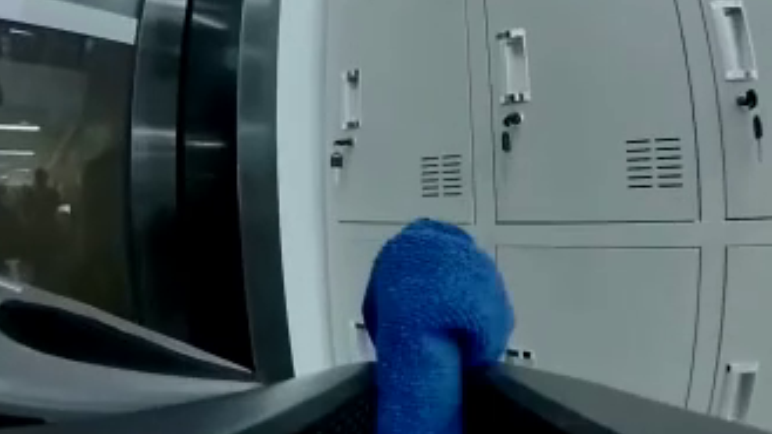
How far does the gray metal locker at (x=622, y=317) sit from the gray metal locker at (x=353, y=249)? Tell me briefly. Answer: Roughly 0.44 m in a straight line.
